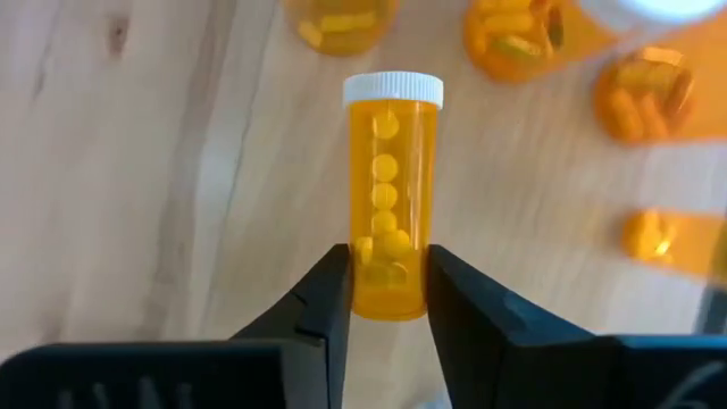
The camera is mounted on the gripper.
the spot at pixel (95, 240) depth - 17.0 centimeters
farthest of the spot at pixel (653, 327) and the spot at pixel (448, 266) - the spot at pixel (653, 327)
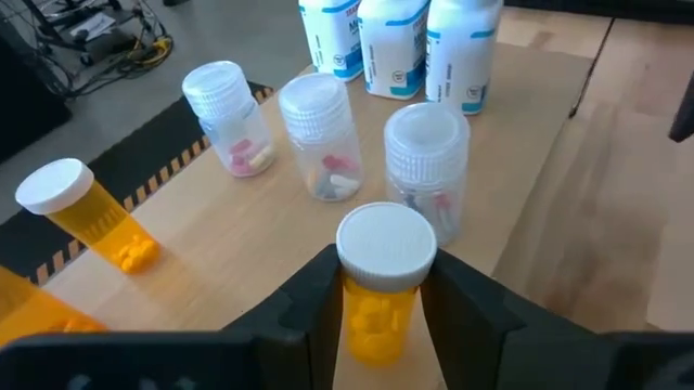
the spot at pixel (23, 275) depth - 128.8 centimeters
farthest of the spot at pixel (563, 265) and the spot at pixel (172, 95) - the spot at pixel (172, 95)
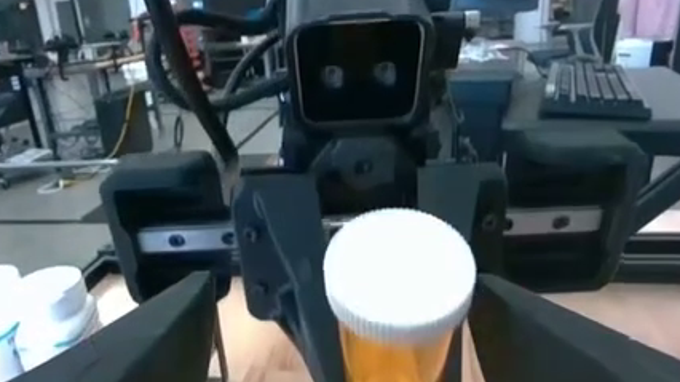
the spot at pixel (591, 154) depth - 18.2 centimeters
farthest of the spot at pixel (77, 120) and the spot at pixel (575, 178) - the spot at pixel (77, 120)
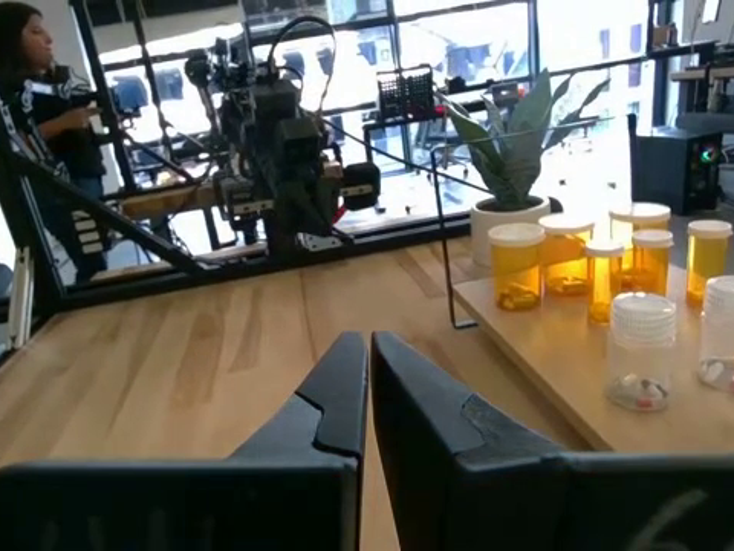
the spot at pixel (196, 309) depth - 65.6 centimeters
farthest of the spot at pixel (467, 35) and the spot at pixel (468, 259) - the spot at pixel (467, 35)
